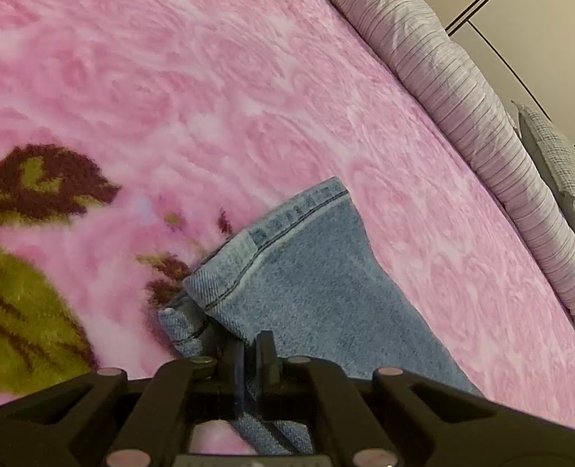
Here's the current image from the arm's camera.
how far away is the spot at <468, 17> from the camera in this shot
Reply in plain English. In camera coordinates, the spot at <468, 17> has a depth of 1.629 m.
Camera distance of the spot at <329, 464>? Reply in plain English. The estimated depth of the spot at <329, 464> from the camera is 0.060 m.
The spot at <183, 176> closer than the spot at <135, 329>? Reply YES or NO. NO
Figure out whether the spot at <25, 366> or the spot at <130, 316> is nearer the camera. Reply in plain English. Depth-wise, of the spot at <130, 316> and the spot at <25, 366>, the nearer is the spot at <25, 366>.
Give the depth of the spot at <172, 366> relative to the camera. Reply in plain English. The spot at <172, 366> lies at roughly 0.098 m from the camera.
